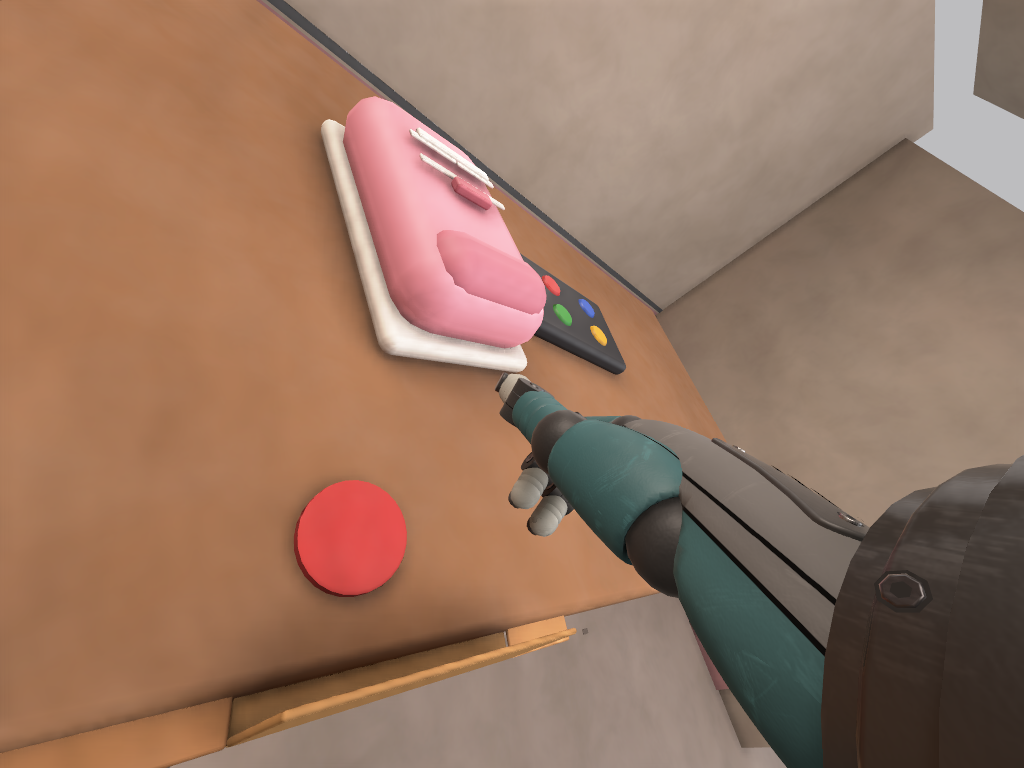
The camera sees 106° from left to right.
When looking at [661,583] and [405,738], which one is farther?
[405,738]

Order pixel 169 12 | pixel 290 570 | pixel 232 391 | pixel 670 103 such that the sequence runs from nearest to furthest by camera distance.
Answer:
pixel 290 570, pixel 232 391, pixel 169 12, pixel 670 103

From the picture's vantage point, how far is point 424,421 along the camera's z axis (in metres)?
0.290

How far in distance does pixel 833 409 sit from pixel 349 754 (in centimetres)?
204.8

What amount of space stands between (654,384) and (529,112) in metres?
1.112

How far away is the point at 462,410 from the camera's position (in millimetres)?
326

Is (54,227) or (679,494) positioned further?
(54,227)

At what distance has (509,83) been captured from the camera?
123.6cm

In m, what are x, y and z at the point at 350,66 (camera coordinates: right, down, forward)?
(-0.468, -0.921, 1.114)

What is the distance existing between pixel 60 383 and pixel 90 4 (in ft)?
1.076

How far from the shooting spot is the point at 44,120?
0.707 feet

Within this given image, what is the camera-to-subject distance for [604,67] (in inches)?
49.41

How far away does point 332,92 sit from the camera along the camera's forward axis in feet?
1.554

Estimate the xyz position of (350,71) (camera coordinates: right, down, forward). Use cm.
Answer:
(-47.4, -91.7, 112.7)

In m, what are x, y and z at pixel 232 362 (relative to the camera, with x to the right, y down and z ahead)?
(-0.157, -0.012, 0.216)

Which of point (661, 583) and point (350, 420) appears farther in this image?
point (350, 420)

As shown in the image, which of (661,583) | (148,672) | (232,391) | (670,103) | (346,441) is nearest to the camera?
(661,583)

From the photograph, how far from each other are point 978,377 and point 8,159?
2298 millimetres

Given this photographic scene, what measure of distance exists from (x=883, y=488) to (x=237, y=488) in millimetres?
2096

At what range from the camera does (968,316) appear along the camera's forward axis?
1.455 meters

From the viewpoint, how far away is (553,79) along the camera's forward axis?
1252 millimetres

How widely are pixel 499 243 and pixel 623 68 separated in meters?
1.338

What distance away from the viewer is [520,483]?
151 mm
